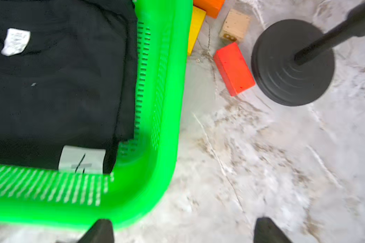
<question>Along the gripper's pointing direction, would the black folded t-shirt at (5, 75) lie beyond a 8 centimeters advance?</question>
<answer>Yes</answer>
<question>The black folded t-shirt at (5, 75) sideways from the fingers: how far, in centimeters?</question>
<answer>21.4 centimeters to the left</answer>
